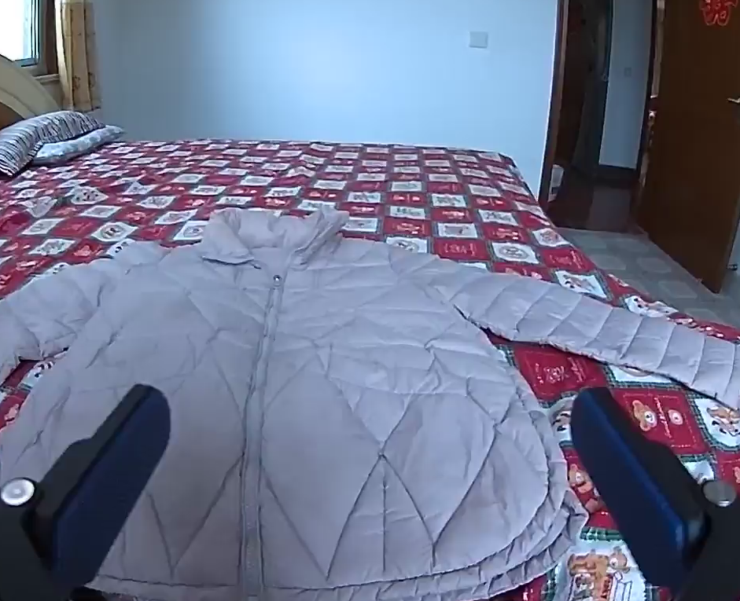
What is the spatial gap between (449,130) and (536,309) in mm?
2047

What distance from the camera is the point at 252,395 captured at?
1.281 ft

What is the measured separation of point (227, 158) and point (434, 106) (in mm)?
1364

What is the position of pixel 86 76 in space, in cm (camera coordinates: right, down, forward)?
(-131.8, -100.3, 176.9)

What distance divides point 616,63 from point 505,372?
4.230 metres

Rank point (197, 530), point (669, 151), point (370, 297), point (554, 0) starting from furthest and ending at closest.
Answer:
point (669, 151) > point (554, 0) > point (370, 297) > point (197, 530)

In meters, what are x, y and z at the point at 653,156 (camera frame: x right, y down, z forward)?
(1.757, -0.843, 2.499)

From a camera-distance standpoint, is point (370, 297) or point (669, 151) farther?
point (669, 151)

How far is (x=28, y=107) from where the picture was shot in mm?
1508

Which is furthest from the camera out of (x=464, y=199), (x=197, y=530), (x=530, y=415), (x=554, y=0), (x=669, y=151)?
(x=669, y=151)

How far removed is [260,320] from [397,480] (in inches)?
10.02

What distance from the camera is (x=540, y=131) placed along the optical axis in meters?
2.361

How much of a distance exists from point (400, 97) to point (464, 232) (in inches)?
67.91

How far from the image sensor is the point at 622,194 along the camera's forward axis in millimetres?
3734

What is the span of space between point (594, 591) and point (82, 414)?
42.7cm

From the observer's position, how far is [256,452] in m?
0.348

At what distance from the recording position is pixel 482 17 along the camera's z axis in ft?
6.880

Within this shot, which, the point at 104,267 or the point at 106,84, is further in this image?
the point at 106,84

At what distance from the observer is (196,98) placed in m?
2.350

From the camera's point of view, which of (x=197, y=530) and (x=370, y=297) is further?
(x=370, y=297)

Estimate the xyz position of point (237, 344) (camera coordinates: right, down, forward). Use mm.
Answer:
(-126, 44, 450)

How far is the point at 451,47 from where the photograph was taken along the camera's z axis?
2186 mm

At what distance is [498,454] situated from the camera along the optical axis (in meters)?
0.338
